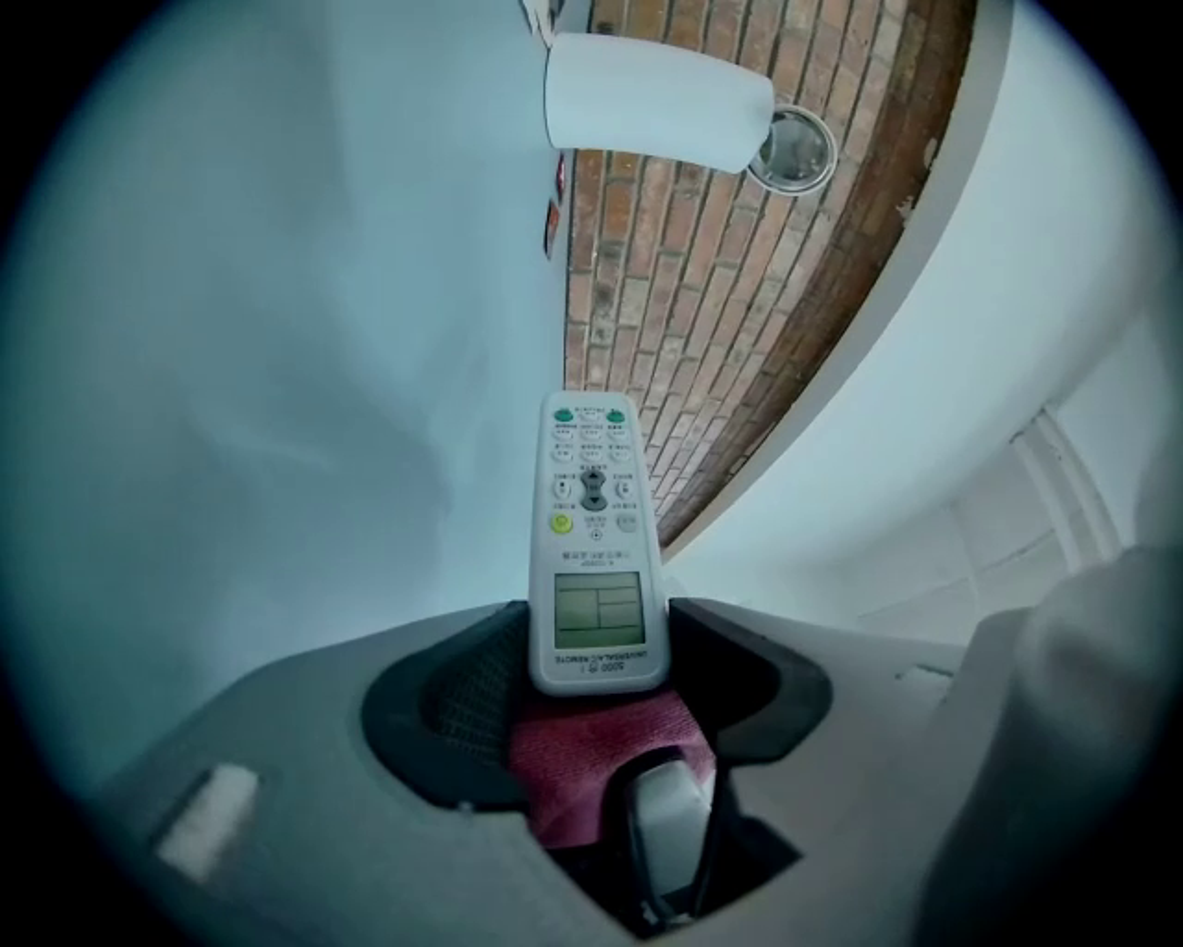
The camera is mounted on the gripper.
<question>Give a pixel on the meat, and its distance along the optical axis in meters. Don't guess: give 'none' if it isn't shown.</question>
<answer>none</answer>
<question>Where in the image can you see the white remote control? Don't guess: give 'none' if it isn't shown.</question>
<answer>(594, 535)</answer>
